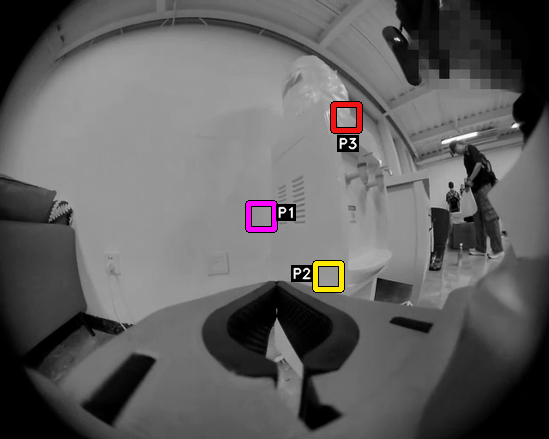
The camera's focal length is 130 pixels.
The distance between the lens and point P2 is 24.0 centimetres.
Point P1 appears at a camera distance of 57.1 centimetres.
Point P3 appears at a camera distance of 26.2 centimetres.
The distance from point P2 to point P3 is 39.6 centimetres.
